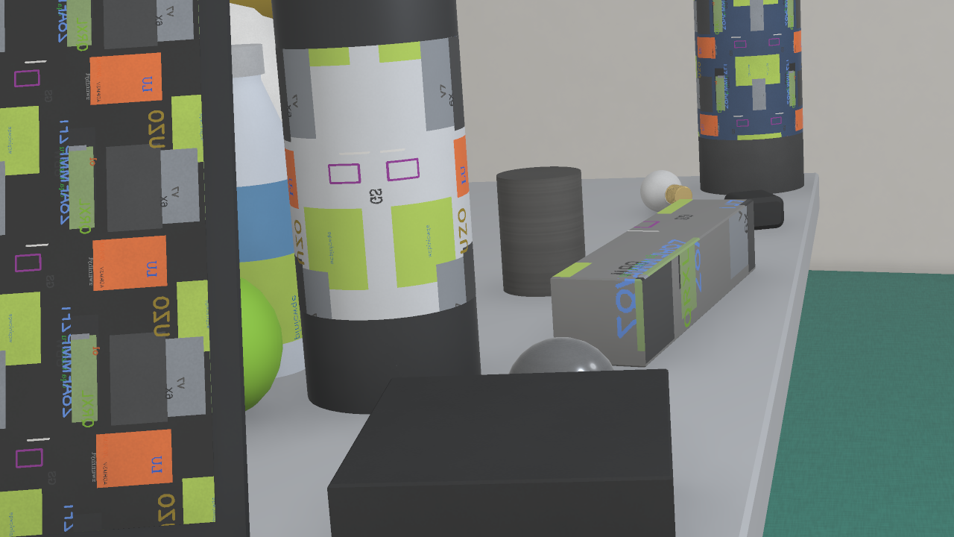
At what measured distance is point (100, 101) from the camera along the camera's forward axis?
483 millimetres

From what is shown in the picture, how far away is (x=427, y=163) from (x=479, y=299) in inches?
8.55

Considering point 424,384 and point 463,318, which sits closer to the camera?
point 424,384

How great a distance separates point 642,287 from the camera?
65.4 cm

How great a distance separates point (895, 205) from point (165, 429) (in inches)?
148.26

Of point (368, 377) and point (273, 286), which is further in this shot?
point (273, 286)

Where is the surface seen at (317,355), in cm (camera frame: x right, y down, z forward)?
(-6.7, 3.6, 63.0)

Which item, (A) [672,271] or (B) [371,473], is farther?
(A) [672,271]

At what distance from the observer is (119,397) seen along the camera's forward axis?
46.2cm

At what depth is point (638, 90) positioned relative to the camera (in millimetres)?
4254

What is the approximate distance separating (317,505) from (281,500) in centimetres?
1.6

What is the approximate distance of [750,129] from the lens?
1.072 meters

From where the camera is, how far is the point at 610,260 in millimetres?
697

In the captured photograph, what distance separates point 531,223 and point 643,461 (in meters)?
0.390

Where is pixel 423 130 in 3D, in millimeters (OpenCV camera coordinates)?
(-21, -55, 603)

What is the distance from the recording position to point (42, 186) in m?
0.477

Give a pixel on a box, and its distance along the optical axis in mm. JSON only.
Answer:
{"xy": [655, 279], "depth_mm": 671}

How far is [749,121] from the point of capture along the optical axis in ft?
3.515
